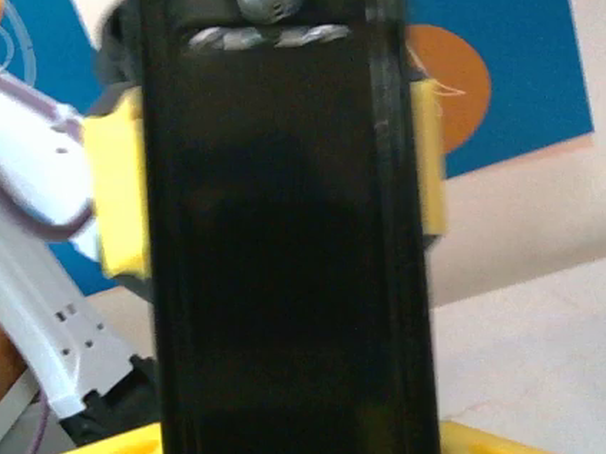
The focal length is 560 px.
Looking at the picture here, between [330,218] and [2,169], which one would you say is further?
[2,169]

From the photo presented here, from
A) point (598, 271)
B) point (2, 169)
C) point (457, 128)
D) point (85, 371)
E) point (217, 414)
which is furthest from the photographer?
point (457, 128)

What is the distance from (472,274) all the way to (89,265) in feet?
1.674

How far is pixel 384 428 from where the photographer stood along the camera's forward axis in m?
0.072

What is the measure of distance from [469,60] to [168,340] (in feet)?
2.153

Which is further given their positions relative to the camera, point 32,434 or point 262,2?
point 32,434

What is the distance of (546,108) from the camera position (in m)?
0.675

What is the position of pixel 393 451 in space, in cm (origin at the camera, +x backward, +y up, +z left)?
(-7.1, -2.9, -1.2)

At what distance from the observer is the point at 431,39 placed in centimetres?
65.0

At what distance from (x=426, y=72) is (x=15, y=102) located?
0.467 m

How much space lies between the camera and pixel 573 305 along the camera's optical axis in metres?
0.589

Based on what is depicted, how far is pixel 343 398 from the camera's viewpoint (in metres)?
0.072

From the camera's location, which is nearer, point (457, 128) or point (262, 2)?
point (262, 2)

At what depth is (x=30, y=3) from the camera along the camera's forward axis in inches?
25.84

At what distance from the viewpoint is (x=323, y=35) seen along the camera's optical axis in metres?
0.076

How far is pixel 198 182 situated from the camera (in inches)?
2.89

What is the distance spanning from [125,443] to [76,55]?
2.242 feet

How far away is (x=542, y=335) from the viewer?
0.560 m

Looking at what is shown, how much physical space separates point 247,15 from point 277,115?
0.014 m

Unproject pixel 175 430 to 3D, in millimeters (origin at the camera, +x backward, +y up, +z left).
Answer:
(-71, -26, 16)

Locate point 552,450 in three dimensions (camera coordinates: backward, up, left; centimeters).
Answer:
(-42.2, -17.1, -19.1)

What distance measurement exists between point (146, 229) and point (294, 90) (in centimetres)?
2.7

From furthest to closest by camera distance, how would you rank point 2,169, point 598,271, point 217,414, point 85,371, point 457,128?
1. point 457,128
2. point 598,271
3. point 85,371
4. point 2,169
5. point 217,414
